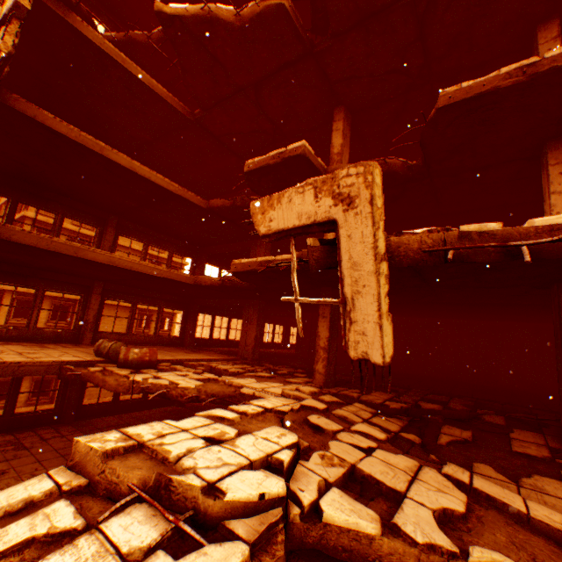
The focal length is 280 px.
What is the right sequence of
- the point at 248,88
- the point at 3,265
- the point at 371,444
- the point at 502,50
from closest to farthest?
the point at 371,444, the point at 502,50, the point at 248,88, the point at 3,265

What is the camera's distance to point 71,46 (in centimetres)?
807

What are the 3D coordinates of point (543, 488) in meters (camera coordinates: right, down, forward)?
(3.72, 2.94, 3.98)

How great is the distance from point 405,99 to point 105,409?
54.1 feet

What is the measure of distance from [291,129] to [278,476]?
1091cm

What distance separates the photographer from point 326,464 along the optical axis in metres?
3.19

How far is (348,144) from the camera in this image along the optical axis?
9.29 m

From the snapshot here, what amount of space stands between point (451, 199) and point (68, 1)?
462 inches

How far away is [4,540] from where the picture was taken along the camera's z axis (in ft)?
6.59

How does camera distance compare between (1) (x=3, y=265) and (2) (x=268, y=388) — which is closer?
(2) (x=268, y=388)

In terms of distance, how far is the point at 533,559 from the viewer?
8.60 feet

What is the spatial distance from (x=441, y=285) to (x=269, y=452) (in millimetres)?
5652

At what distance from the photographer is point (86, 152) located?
26.0 ft

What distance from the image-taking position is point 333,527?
2453mm

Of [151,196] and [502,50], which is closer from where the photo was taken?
[502,50]

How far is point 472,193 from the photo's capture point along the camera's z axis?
26.3 feet

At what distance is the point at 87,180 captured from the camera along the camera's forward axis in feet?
31.4

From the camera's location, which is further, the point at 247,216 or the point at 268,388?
the point at 247,216

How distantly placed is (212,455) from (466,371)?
1288cm

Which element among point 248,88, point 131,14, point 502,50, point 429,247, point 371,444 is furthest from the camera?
point 131,14

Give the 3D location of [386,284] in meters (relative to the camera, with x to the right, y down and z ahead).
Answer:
(0.93, 0.03, 2.47)

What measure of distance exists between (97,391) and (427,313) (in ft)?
95.6

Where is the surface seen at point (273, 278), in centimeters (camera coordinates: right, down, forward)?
(-21, -6, 795)
